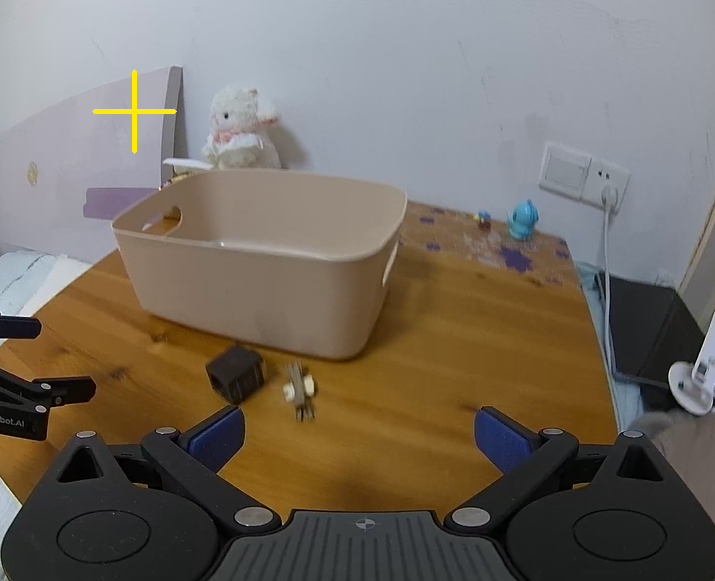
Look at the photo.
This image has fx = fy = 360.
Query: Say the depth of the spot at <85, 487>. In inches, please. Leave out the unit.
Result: 2.0
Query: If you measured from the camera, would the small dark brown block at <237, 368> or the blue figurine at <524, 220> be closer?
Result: small dark brown block
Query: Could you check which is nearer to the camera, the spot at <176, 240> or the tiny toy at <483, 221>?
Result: spot at <176, 240>
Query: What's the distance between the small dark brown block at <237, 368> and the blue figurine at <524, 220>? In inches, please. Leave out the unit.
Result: 20.4
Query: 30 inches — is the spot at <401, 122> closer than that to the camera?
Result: Yes.
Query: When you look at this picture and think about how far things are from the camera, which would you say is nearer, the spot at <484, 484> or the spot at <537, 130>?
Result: spot at <484, 484>
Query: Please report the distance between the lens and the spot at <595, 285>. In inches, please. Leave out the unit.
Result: 23.6
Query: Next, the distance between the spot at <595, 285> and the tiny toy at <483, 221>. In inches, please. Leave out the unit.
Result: 10.0
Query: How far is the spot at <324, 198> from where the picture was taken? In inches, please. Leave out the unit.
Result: 17.8
